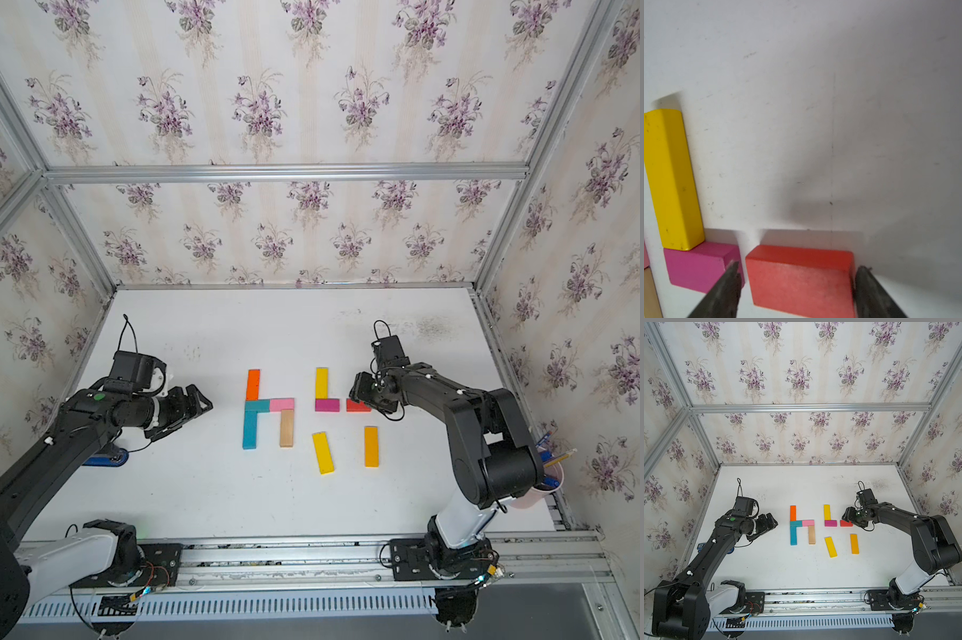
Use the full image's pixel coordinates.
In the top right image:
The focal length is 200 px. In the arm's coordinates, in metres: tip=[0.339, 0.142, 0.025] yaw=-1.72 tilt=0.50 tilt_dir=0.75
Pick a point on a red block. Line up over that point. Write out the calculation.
Red block: pixel (801, 281)
Spot straight below the gripper: (804, 274)
Gap right in the image: about -0.001 m
Gap up in the image: about -0.004 m
Image right, in the arm's axes = (cos(yaw), sin(yaw)) = (cos(-1.72), sin(-1.72)) = (-0.149, -0.989)
Image up, in the arm's axes = (-sin(yaw), cos(yaw)) = (0.989, -0.149)
Move = gap right * image right + gap up * image up = -0.001 * (-0.149, -0.989) + (-0.004) * (0.989, -0.149) = (-0.004, 0.002) m
New position = tip + move = (0.339, 0.142) + (-0.004, 0.002) = (0.335, 0.144) m
Length of the move = sqrt((-0.004)^2 + 0.002^2) = 0.004 m
Lined up already (within 0.02 m)? 0.004 < 0.02, so yes
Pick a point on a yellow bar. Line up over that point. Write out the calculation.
Yellow bar: pixel (669, 179)
Spot straight below the gripper: (804, 274)
Gap right in the image: about -0.096 m
Gap up in the image: about 0.035 m
Image right, in the arm's axes = (cos(yaw), sin(yaw)) = (cos(-1.72), sin(-1.72)) = (-0.149, -0.989)
Image up, in the arm's axes = (-sin(yaw), cos(yaw)) = (0.989, -0.149)
Move = gap right * image right + gap up * image up = -0.096 * (-0.149, -0.989) + 0.035 * (0.989, -0.149) = (0.049, 0.090) m
New position = tip + move = (0.339, 0.142) + (0.049, 0.090) = (0.388, 0.232) m
Length of the move = sqrt(0.049^2 + 0.090^2) = 0.102 m
Lined up already (within 0.02 m)? 0.102 >= 0.02, so no
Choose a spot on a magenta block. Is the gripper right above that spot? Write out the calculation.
Magenta block: pixel (696, 270)
Spot straight below the gripper: (804, 274)
Gap right in the image: about -0.079 m
Gap up in the image: about -0.023 m, after correcting for the viewing angle (in raw pixels, the point is above the landing spot)
Image right, in the arm's axes = (cos(yaw), sin(yaw)) = (cos(-1.72), sin(-1.72)) = (-0.149, -0.989)
Image up, in the arm's axes = (-sin(yaw), cos(yaw)) = (0.989, -0.149)
Move = gap right * image right + gap up * image up = -0.079 * (-0.149, -0.989) + (-0.023) * (0.989, -0.149) = (-0.011, 0.082) m
New position = tip + move = (0.339, 0.142) + (-0.011, 0.082) = (0.328, 0.224) m
Length of the move = sqrt((-0.011)^2 + 0.082^2) = 0.083 m
Lined up (within 0.02 m)? 0.083 >= 0.02, so no
